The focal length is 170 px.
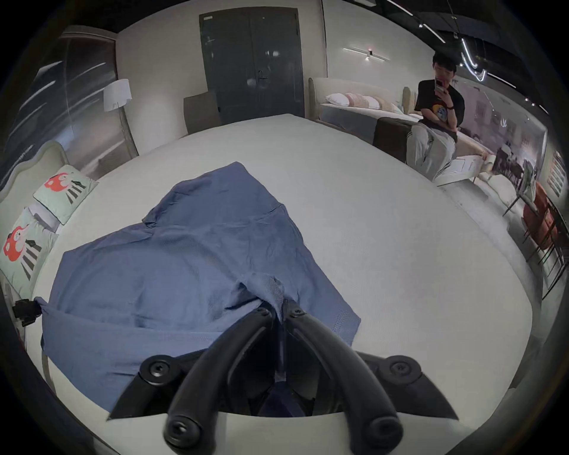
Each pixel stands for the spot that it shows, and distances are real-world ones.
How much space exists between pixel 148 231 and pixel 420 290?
362 mm

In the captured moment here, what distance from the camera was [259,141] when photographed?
0.506m

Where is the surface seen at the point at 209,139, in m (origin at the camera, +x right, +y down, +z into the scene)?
(-0.337, -0.403, 0.647)

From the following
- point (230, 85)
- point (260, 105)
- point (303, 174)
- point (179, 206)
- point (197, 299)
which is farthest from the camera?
point (260, 105)

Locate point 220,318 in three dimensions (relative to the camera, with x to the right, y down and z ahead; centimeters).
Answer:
(-5.5, 7.7, 12.4)

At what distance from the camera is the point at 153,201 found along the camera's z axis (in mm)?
295

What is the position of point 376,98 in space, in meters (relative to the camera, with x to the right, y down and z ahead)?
(1.525, -2.143, 1.961)

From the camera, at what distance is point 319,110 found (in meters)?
2.132

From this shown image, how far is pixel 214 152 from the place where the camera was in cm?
47.0

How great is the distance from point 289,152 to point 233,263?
0.338 metres

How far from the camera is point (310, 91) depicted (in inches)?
81.88

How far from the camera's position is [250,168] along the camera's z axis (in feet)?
1.144

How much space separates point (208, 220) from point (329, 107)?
2.472 metres

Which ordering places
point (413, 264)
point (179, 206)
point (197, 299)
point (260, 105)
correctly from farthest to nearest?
point (260, 105) > point (179, 206) > point (413, 264) > point (197, 299)

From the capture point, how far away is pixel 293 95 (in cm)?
211.6

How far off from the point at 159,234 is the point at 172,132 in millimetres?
2599

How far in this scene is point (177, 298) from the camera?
0.447 feet

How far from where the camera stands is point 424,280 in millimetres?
142

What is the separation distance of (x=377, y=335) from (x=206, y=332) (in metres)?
0.147

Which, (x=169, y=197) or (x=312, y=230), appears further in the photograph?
(x=169, y=197)

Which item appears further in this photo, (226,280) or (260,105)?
(260,105)

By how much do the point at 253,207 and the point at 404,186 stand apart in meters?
0.295

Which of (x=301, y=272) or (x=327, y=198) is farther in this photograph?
(x=327, y=198)
